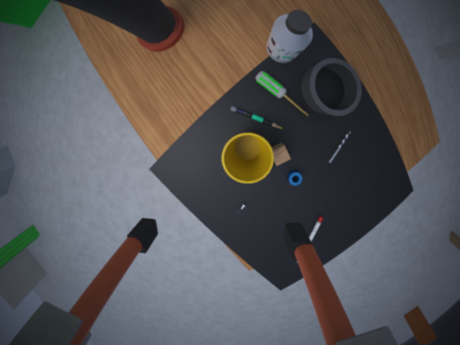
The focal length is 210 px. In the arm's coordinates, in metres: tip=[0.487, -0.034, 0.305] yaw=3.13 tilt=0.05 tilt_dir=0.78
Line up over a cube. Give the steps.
Cube: at (280, 154)
Going straight down, the gripper lands at: (236, 149)
Gap right in the picture ≈ 0.073 m
Gap up in the picture ≈ -0.001 m
Picture right, in the arm's axes = (cos(yaw), sin(yaw)) = (cos(3.13), sin(3.13)) = (-1.000, 0.012)
Picture up, in the arm's axes = (-sin(yaw), cos(yaw)) = (-0.012, -1.000)
Move = gap right * picture right + gap up * picture up = 0.073 * (-1.000, 0.012) + (-0.001) * (-0.012, -1.000) = (-0.073, 0.002) m
Target = tip + move = (0.487, -0.034) + (-0.073, 0.002) = (0.414, -0.032) m
Length of the move = sqrt((-0.073)^2 + 0.002^2) = 0.073 m
Lined up before the move (within 0.02 m)? 0.073 >= 0.02, so no
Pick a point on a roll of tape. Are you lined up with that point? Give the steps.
Roll of tape: at (347, 81)
Going straight down, the gripper lands at: (236, 149)
Gap right in the picture ≈ 0.191 m
Gap up in the picture ≈ 0.132 m
Picture right, in the arm's axes = (cos(yaw), sin(yaw)) = (cos(3.13), sin(3.13)) = (-1.000, 0.012)
Picture up, in the arm's axes = (-sin(yaw), cos(yaw)) = (-0.012, -1.000)
Move = gap right * picture right + gap up * picture up = 0.191 * (-1.000, 0.012) + 0.132 * (-0.012, -1.000) = (-0.193, -0.130) m
Target = tip + move = (0.487, -0.034) + (-0.193, -0.130) = (0.294, -0.164) m
Length of the move = sqrt((-0.193)^2 + (-0.130)^2) = 0.233 m
Lined up (within 0.02 m)? 0.233 >= 0.02, so no
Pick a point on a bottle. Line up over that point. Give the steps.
Bottle: at (290, 36)
Going straight down, the gripper lands at: (236, 149)
Gap right in the picture ≈ 0.069 m
Gap up in the picture ≈ 0.168 m
Picture right, in the arm's axes = (cos(yaw), sin(yaw)) = (cos(3.13), sin(3.13)) = (-1.000, 0.012)
Picture up, in the arm's axes = (-sin(yaw), cos(yaw)) = (-0.012, -1.000)
Move = gap right * picture right + gap up * picture up = 0.069 * (-1.000, 0.012) + 0.168 * (-0.012, -1.000) = (-0.071, -0.167) m
Target = tip + move = (0.487, -0.034) + (-0.071, -0.167) = (0.416, -0.201) m
Length of the move = sqrt((-0.071)^2 + (-0.167)^2) = 0.181 m
Lined up before the move (within 0.02 m)? 0.181 >= 0.02, so no
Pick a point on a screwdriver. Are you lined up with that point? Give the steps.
Screwdriver: at (276, 88)
Going straight down, the gripper lands at: (236, 149)
Gap right in the picture ≈ 0.064 m
Gap up in the picture ≈ 0.106 m
Picture right, in the arm's axes = (cos(yaw), sin(yaw)) = (cos(3.13), sin(3.13)) = (-1.000, 0.012)
Picture up, in the arm's axes = (-sin(yaw), cos(yaw)) = (-0.012, -1.000)
Move = gap right * picture right + gap up * picture up = 0.064 * (-1.000, 0.012) + 0.106 * (-0.012, -1.000) = (-0.065, -0.105) m
Target = tip + move = (0.487, -0.034) + (-0.065, -0.105) = (0.422, -0.139) m
Length of the move = sqrt((-0.065)^2 + (-0.105)^2) = 0.123 m
Lined up (within 0.02 m)? 0.123 >= 0.02, so no
